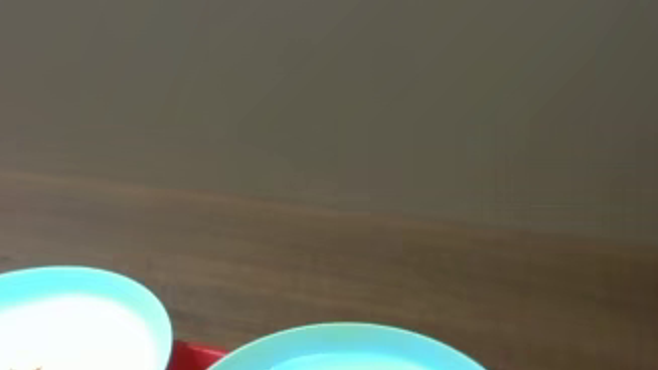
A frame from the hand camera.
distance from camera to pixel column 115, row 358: 15.1 inches
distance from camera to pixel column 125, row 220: 24.3 inches
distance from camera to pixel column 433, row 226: 24.4 inches
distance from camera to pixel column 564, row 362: 16.6 inches
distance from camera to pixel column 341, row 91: 24.2 inches
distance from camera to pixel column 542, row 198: 23.6 inches
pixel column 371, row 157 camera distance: 24.8 inches
